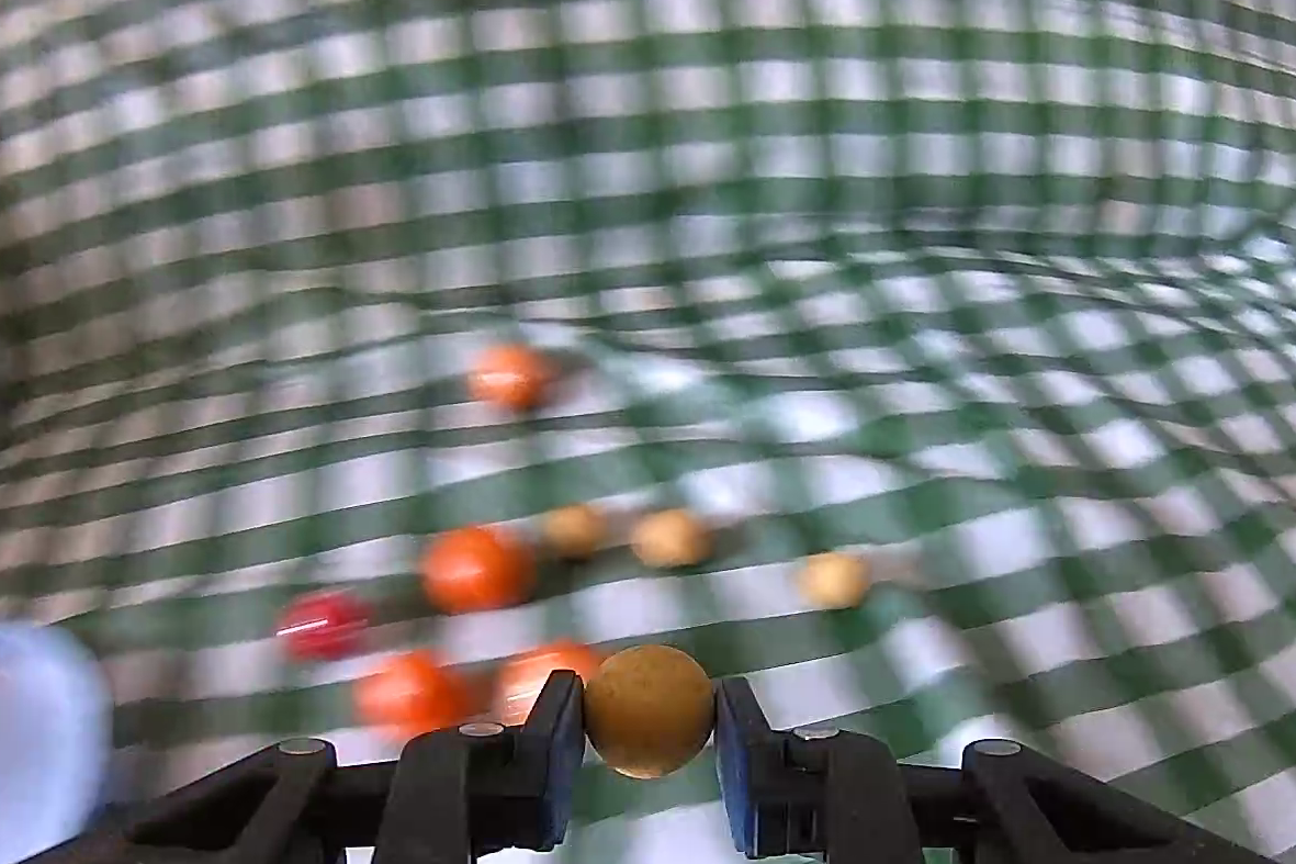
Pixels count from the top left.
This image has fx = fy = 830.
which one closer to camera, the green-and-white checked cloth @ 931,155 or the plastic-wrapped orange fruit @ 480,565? the plastic-wrapped orange fruit
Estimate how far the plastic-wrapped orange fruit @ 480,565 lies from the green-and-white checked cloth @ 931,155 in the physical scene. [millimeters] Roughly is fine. roughly 444 millimetres
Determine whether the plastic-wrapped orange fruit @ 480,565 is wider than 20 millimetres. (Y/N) Y
